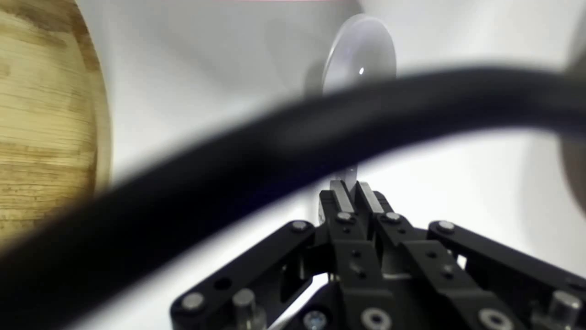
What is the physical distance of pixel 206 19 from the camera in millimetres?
168

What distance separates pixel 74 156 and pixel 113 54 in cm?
5.8

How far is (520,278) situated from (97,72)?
0.178 m

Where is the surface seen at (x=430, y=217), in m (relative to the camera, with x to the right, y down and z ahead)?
(0.099, 0.036, 0.217)

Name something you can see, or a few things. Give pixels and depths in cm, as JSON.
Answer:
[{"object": "spoon", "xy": [359, 50], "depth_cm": 16.9}]

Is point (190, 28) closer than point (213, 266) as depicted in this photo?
Yes

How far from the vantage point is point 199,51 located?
0.172 m

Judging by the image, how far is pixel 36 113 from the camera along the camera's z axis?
0.532 ft

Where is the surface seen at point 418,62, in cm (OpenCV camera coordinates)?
(7.9, -6.2, 19.0)

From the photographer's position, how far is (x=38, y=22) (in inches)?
6.00

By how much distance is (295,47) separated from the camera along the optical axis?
0.584ft

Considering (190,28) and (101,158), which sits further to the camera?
(190,28)

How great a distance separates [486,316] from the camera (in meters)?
0.070

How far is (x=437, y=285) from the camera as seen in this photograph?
0.082 m

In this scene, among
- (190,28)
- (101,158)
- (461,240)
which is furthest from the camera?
(190,28)

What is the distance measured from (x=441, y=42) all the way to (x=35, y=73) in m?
0.224

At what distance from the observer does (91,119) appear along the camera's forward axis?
16.0 cm

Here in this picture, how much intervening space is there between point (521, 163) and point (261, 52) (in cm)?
19.2
